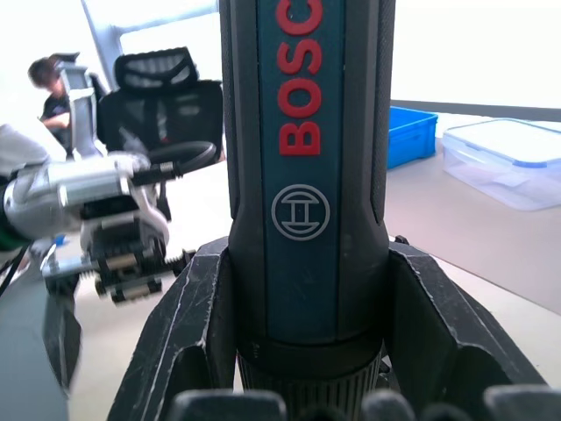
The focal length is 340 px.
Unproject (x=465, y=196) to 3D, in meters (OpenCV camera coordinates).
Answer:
(0.277, -0.018, 0.501)

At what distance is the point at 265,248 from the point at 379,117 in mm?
35

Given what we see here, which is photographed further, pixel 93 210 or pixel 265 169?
pixel 93 210

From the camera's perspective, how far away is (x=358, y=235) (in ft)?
0.23

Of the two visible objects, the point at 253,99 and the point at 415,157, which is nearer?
the point at 253,99

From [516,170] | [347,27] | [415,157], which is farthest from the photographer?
[415,157]

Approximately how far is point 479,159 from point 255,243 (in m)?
0.52

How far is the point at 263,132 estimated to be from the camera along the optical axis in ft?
0.21

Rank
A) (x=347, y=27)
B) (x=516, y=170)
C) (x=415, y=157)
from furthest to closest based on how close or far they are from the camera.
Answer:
(x=415, y=157)
(x=516, y=170)
(x=347, y=27)

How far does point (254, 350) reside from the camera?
0.08 meters

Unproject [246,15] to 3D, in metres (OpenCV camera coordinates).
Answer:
(-0.006, -0.035, 0.062)

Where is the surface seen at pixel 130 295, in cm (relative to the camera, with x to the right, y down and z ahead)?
(-11.0, 6.4, 25.3)

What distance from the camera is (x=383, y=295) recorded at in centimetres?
7.8

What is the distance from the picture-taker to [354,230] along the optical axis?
69mm

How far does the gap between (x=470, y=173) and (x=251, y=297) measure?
1.794ft

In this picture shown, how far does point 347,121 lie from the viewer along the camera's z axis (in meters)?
0.06

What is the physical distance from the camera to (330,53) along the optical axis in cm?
6.1

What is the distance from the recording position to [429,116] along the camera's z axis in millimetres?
652

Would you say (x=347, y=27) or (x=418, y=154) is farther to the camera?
(x=418, y=154)

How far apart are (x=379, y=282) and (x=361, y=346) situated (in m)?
0.01

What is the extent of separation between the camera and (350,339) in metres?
0.07
